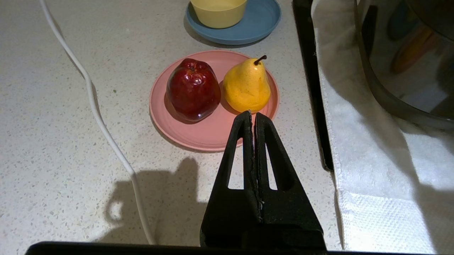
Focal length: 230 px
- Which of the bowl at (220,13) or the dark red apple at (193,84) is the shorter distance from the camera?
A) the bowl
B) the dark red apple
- B) the dark red apple
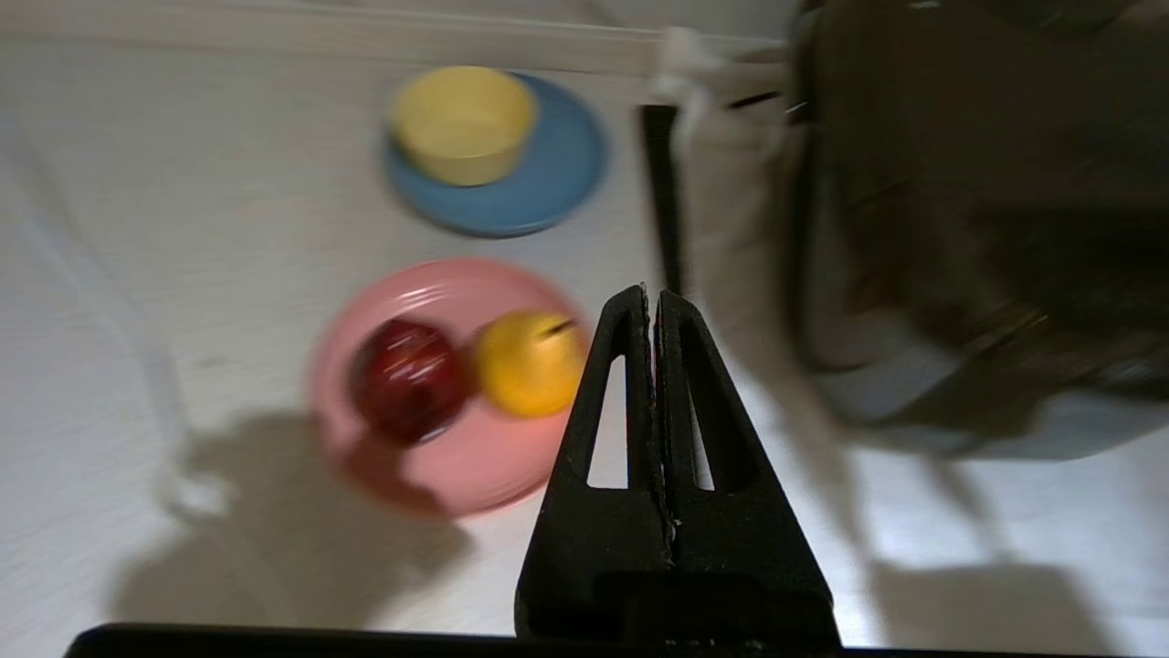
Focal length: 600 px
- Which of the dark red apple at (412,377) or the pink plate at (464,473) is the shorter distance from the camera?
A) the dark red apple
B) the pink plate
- A) the dark red apple
